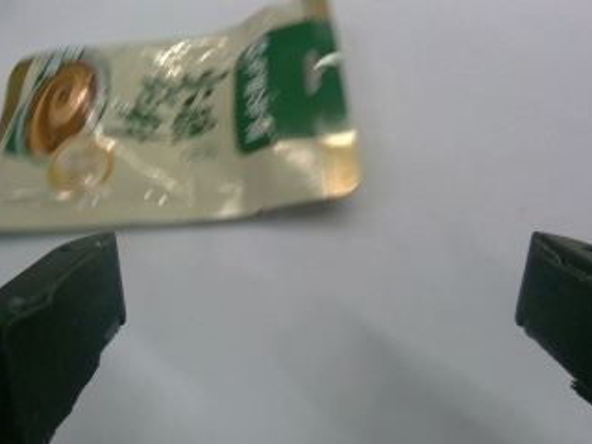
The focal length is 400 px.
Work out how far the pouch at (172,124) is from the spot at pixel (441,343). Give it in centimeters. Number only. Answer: 14.9
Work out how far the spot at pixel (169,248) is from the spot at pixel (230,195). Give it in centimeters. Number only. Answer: 3.5
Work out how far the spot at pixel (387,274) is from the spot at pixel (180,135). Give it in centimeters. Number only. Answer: 11.1
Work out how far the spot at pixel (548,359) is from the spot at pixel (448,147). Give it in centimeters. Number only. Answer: 10.1
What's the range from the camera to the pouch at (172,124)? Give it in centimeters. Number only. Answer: 18.8
